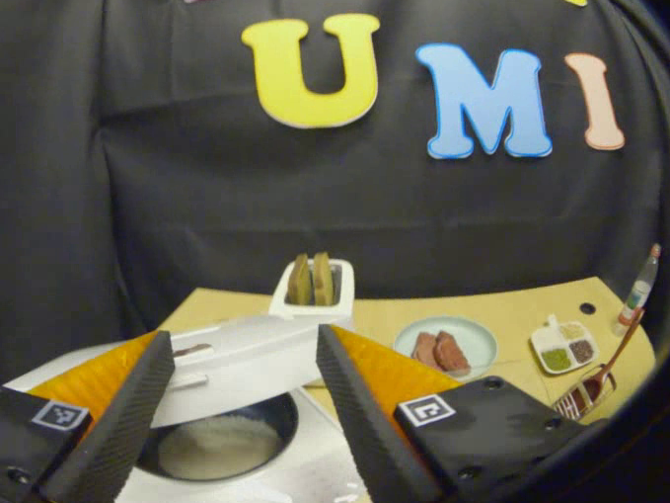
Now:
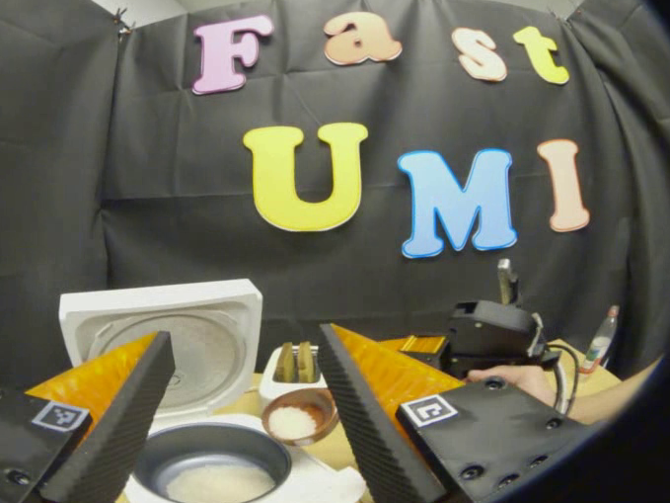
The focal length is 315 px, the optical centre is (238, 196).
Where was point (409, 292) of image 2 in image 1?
[438, 199]
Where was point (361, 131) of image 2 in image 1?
[372, 22]
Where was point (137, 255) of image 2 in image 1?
[140, 170]
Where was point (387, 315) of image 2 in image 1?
[417, 225]
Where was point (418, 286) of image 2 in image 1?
[448, 193]
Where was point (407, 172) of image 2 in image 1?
[427, 65]
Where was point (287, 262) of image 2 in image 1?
[300, 164]
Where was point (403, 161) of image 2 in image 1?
[421, 53]
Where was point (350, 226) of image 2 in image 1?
[368, 122]
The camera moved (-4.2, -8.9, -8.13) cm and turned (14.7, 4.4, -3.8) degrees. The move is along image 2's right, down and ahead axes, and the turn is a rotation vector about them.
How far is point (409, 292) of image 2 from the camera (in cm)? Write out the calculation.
In image 1: (438, 199)
Lens distortion: too large to triangulate
Depth ~ 77.2 cm
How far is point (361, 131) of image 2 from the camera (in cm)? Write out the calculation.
In image 1: (372, 22)
Lens distortion: too large to triangulate
Depth ~ 86.1 cm
